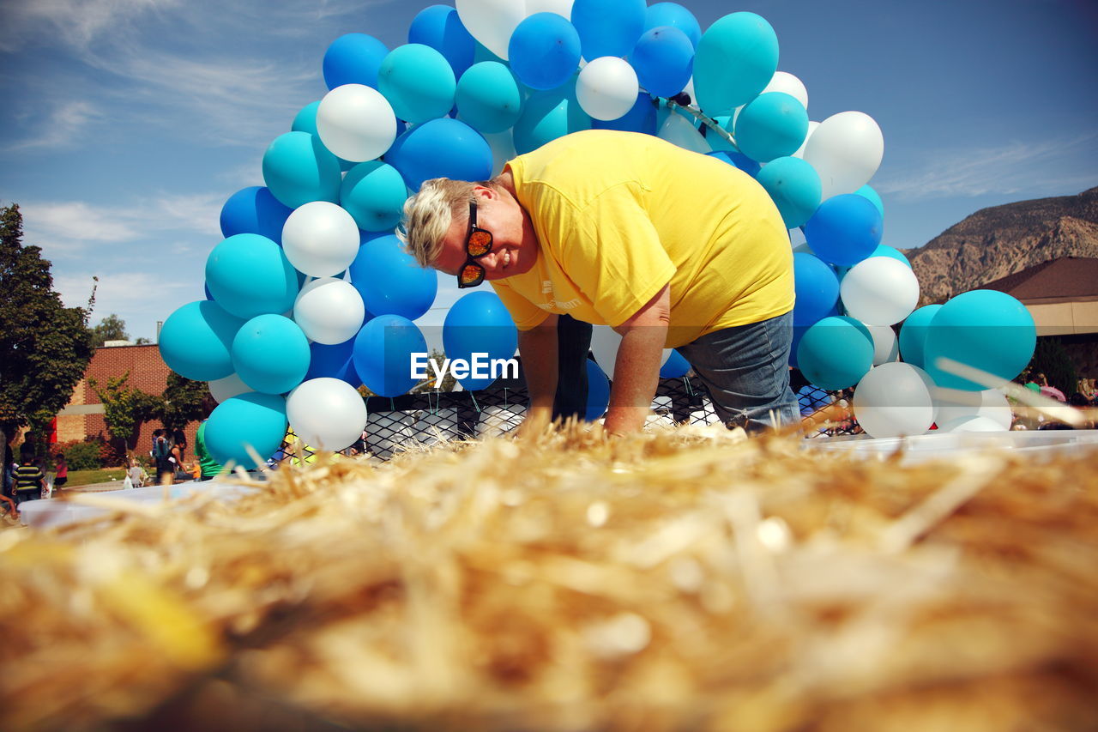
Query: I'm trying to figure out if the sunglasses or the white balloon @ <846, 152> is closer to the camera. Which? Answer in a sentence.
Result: Out of the sunglasses and the white balloon @ <846, 152>, closest to the camera is the sunglasses.
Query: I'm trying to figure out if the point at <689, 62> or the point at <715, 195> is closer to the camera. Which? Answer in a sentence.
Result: Out of the point at <689, 62> and the point at <715, 195>, closest to the camera is the point at <715, 195>.
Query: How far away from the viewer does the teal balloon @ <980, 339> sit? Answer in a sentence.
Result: The teal balloon @ <980, 339> lies at roughly 5.8 feet from the camera.
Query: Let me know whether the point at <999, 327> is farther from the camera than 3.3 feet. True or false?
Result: True.
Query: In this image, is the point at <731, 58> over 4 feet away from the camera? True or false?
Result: True.
